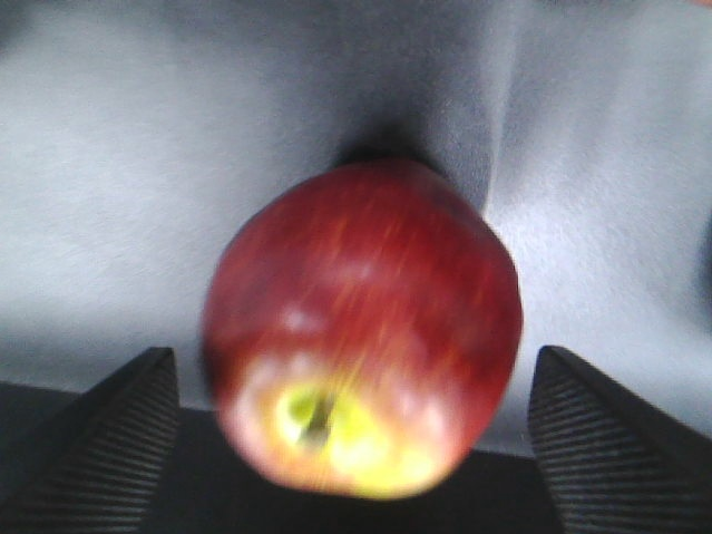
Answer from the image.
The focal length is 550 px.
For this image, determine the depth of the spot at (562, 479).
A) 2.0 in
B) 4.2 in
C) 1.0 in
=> B)
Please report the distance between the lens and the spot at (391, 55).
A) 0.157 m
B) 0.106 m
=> A)
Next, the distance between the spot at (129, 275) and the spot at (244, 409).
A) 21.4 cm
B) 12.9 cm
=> B)
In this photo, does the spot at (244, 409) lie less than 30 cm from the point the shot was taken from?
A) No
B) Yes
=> B)
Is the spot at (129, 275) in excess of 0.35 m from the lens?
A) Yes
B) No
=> B)
